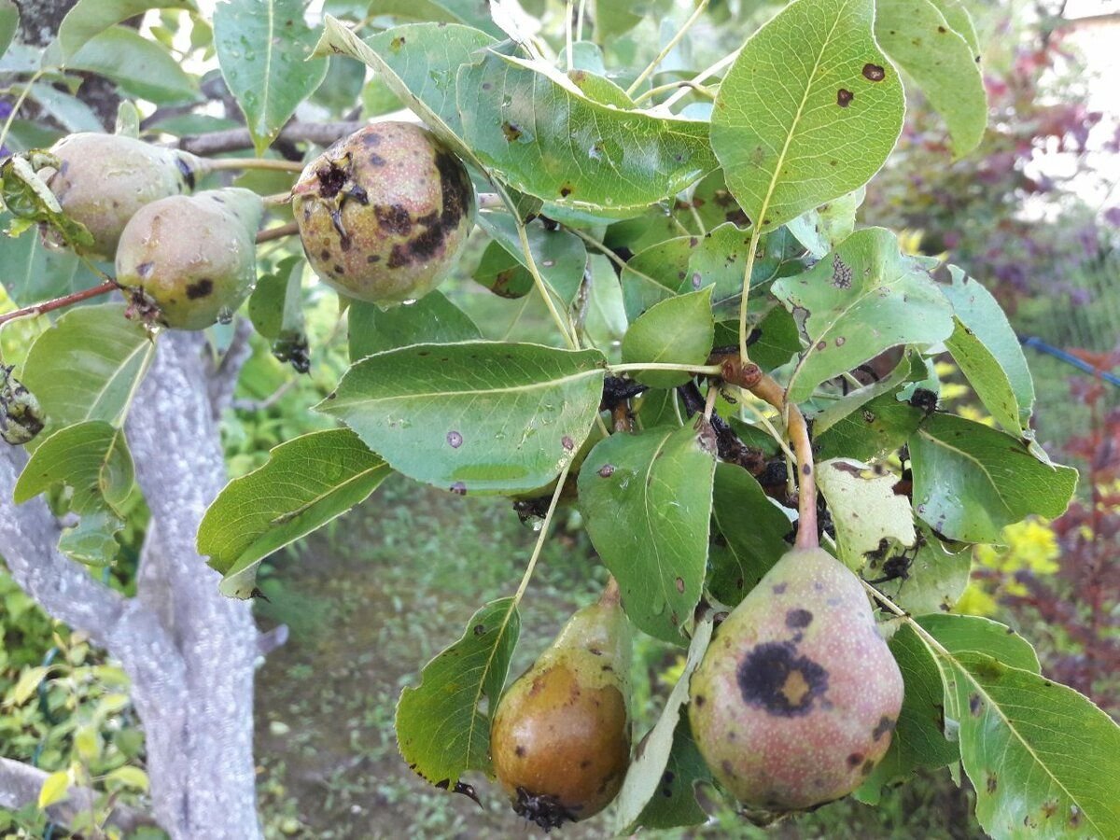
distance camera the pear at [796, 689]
28.1cm
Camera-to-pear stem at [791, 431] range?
32.2cm
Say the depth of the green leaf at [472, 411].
32.0cm
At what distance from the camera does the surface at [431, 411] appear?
31.8cm
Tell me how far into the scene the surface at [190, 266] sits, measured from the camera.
34.2cm
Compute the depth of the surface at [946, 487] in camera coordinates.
36.1cm
